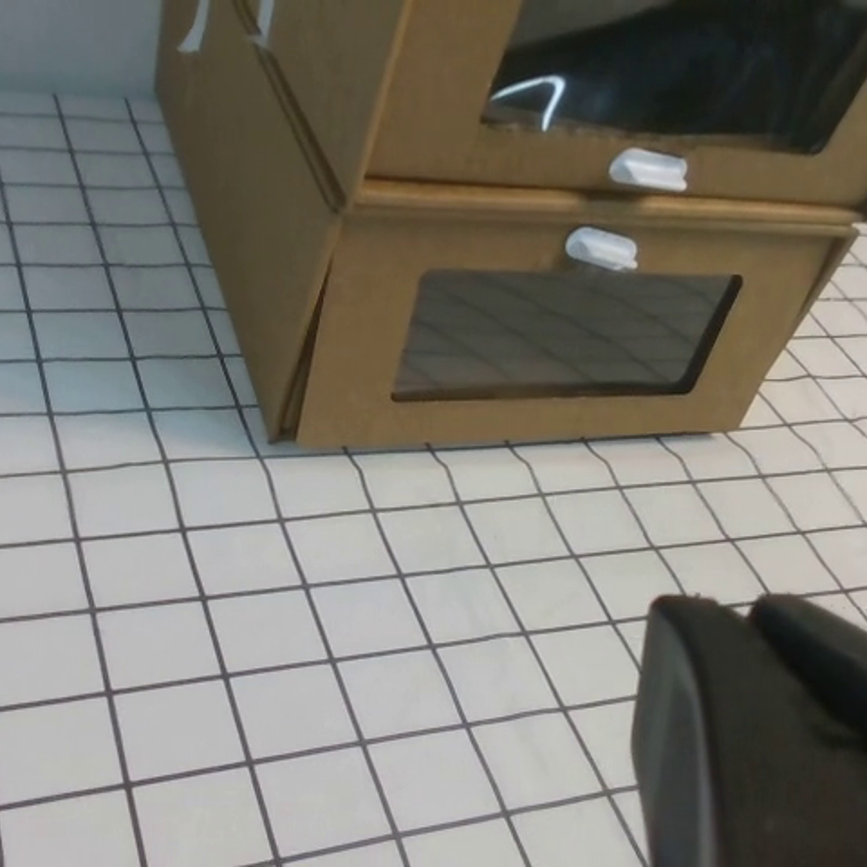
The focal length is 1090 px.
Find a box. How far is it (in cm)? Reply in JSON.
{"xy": [660, 347], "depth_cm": 58.1}
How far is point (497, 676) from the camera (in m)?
0.482
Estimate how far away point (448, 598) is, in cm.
50.6
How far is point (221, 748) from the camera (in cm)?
42.6
